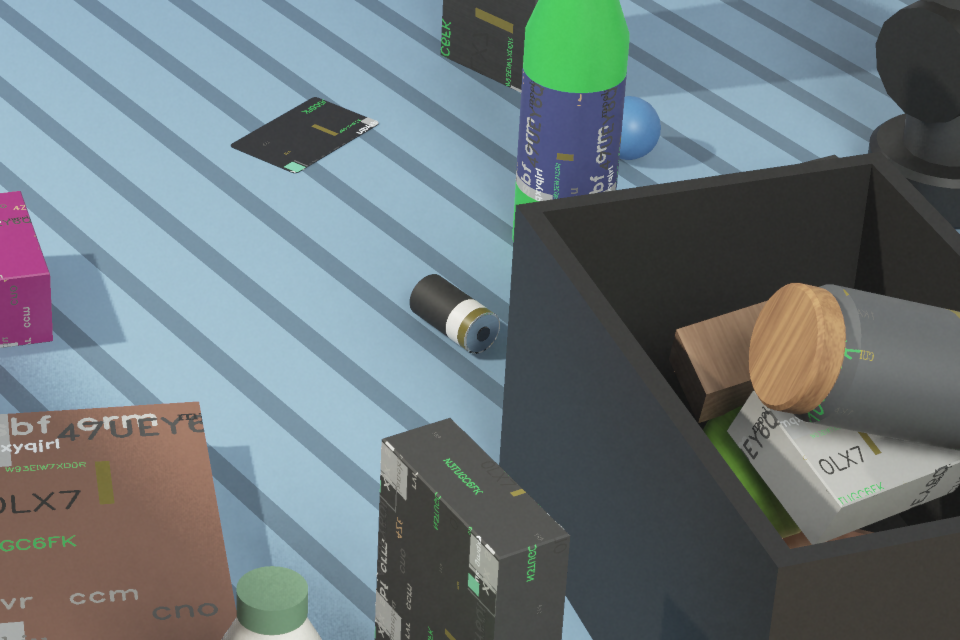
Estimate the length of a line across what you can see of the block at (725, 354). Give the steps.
Real size: about 4.3 cm
Edges: (714, 318), (741, 404)
Size in the image = sqrt((741 - 714)^2 + (404 - 318)^2) = 90 px
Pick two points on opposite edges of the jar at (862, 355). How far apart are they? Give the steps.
Real size: about 6.2 cm
Edges: (848, 429), (874, 293)
Size in the image = sqrt((874 - 848)^2 + (429 - 293)^2) = 138 px
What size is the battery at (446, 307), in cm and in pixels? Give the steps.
Real size: about 5.5 cm
Edges: (416, 286), (493, 341)
Size in the image = sqrt((493 - 416)^2 + (341 - 286)^2) = 95 px
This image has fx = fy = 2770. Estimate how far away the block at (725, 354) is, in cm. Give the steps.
Depth = focal length * real size / size in the image = 2770 * 4.3 / 90 = 132.3 cm
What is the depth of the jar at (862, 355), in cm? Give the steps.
Depth = focal length * real size / size in the image = 2770 * 6.2 / 138 = 124.4 cm
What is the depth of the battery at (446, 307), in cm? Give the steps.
Depth = focal length * real size / size in the image = 2770 * 5.5 / 95 = 160.4 cm
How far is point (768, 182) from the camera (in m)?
1.389
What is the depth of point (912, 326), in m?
1.232
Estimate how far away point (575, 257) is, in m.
1.315
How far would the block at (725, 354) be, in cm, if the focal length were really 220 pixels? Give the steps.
Depth = focal length * real size / size in the image = 220 * 4.3 / 90 = 10.5 cm
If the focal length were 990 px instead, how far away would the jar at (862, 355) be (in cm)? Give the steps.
Depth = focal length * real size / size in the image = 990 * 6.2 / 138 = 44.5 cm
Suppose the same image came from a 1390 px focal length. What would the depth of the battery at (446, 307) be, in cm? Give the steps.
Depth = focal length * real size / size in the image = 1390 * 5.5 / 95 = 80.5 cm
